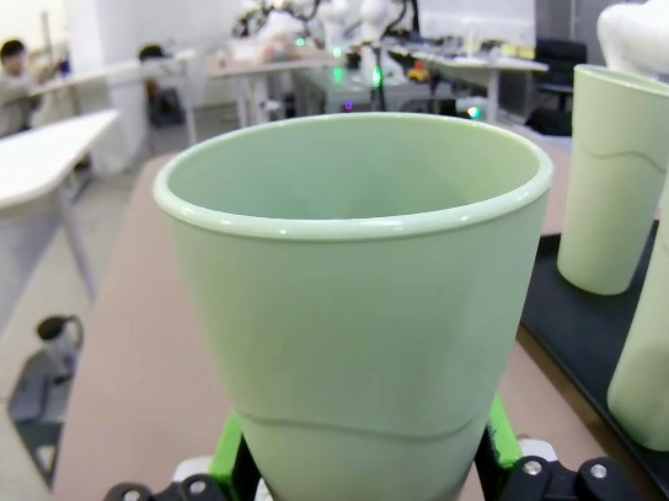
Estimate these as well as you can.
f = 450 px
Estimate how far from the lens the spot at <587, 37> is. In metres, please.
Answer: 2.9m
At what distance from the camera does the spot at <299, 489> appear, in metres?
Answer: 0.1m
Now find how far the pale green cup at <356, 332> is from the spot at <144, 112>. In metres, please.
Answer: 4.4m
